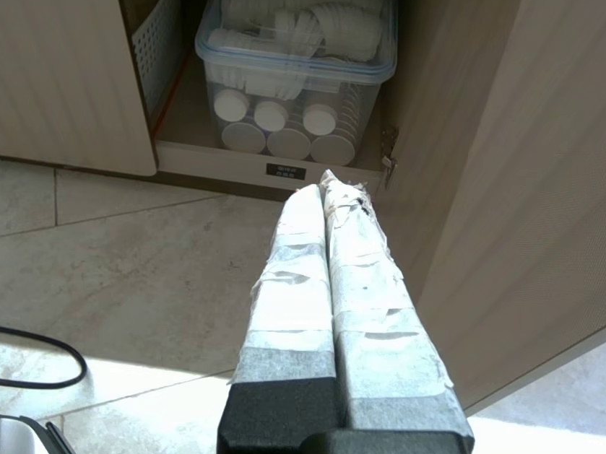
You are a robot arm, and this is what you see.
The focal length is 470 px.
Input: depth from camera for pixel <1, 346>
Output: 69.9 cm
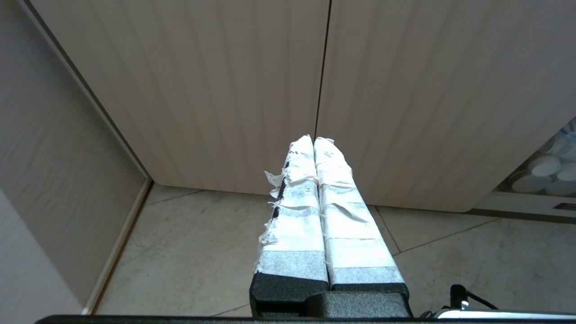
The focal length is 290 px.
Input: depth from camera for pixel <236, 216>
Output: 82.6 cm
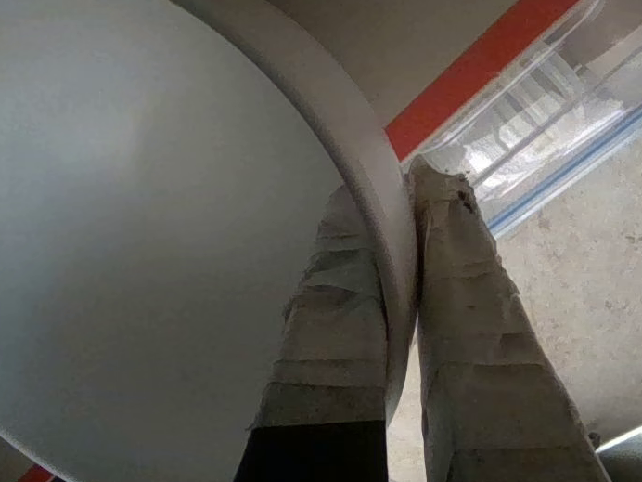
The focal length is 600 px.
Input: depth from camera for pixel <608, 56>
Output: 31.1 cm
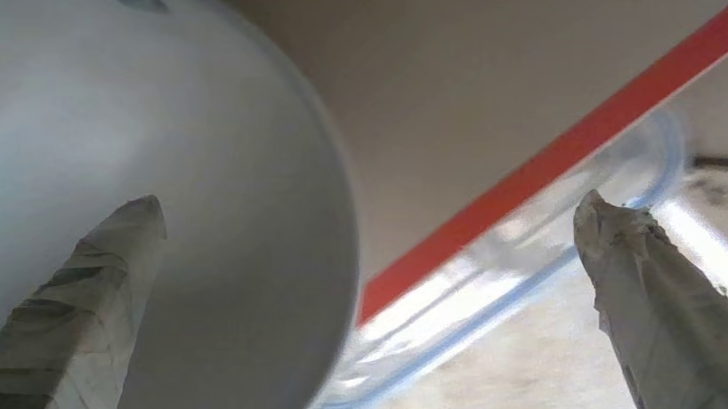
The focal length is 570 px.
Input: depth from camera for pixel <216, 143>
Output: 15.6 cm
